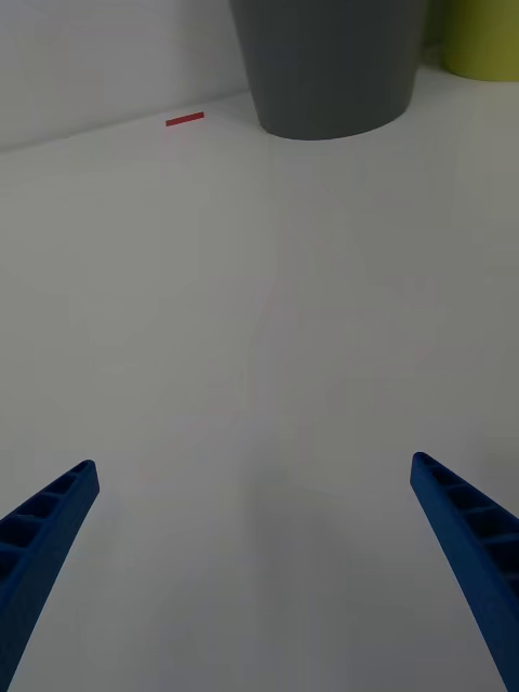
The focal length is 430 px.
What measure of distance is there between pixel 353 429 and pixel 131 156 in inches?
15.47

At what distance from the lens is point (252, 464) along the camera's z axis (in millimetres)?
193

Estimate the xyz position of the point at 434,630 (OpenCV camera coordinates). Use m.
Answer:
(0.059, 0.095, 0.141)

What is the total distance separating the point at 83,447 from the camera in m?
0.21

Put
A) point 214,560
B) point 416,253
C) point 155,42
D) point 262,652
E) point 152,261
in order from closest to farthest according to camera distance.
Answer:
point 262,652 < point 214,560 < point 416,253 < point 152,261 < point 155,42

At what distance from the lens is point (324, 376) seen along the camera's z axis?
0.22m

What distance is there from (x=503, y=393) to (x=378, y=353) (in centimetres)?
6.0

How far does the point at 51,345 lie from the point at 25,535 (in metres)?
0.18

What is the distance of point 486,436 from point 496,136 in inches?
11.30

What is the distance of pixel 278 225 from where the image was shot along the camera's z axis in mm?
315

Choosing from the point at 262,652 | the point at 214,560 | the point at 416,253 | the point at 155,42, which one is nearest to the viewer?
the point at 262,652

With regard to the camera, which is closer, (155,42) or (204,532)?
(204,532)

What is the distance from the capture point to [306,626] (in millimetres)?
148

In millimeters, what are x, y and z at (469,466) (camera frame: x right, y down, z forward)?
(88, 49, 175)

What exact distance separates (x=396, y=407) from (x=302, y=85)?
0.31 metres

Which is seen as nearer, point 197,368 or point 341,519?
point 341,519

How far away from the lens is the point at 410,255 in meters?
0.27

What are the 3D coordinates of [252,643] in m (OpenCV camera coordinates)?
(-0.002, 0.104, 0.148)

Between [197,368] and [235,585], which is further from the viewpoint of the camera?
[197,368]

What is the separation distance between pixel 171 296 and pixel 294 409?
0.403ft

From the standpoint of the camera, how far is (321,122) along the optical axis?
388 millimetres

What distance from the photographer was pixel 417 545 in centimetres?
15.9

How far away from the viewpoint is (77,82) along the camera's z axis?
1.594 feet
